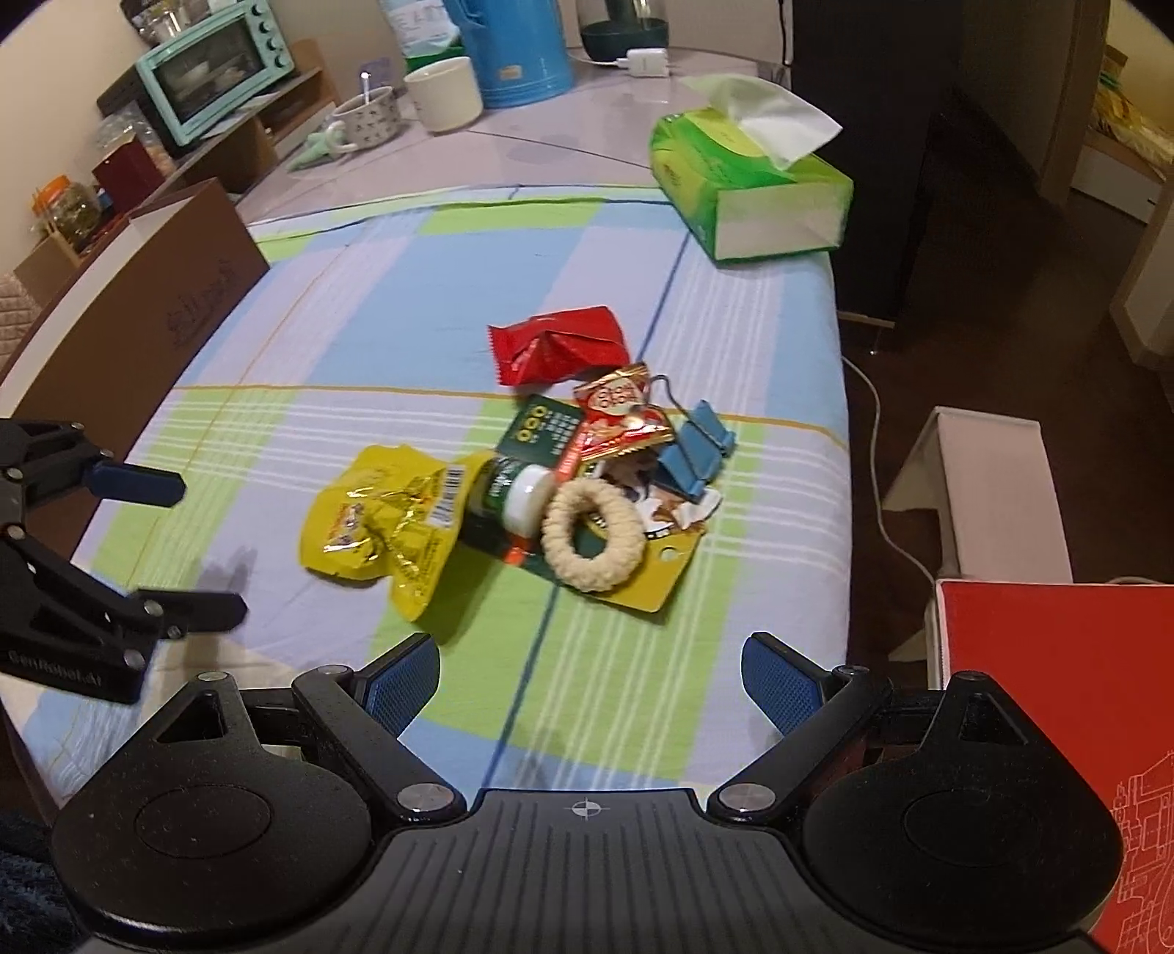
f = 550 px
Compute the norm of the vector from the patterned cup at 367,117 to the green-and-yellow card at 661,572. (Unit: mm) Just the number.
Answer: 681
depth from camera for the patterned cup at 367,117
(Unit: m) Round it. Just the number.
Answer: 0.53
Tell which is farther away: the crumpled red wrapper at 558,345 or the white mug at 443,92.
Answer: white mug
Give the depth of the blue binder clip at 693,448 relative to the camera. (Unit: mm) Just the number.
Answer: 247
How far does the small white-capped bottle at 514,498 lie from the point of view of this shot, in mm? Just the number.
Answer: 233
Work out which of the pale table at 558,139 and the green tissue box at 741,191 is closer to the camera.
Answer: green tissue box
